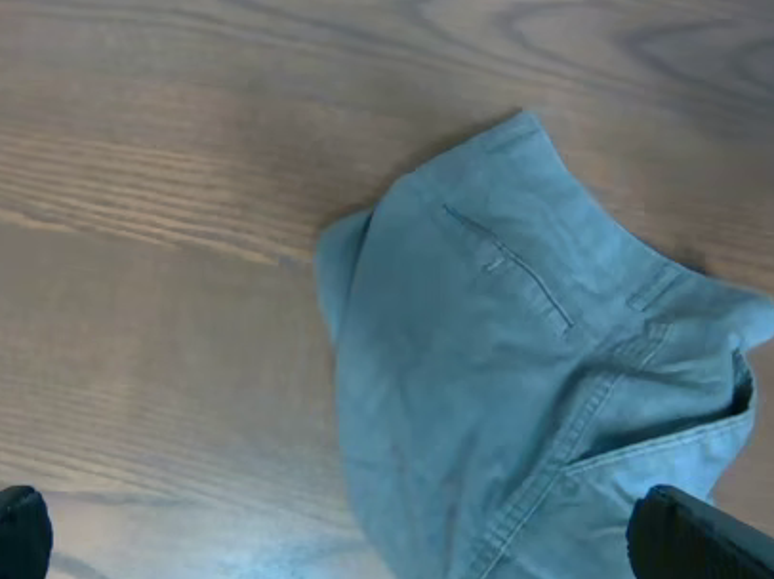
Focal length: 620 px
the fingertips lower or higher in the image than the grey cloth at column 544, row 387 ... lower
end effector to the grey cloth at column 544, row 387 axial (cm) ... 29.3
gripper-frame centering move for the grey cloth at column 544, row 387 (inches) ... right: 5.5, down: 6.8
